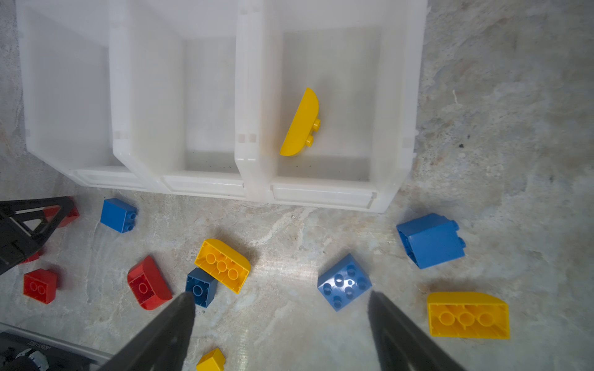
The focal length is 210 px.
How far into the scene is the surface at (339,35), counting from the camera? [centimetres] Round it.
Around 21 cm.
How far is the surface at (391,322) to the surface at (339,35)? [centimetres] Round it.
Around 24 cm.
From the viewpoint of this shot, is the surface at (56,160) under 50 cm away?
Yep.
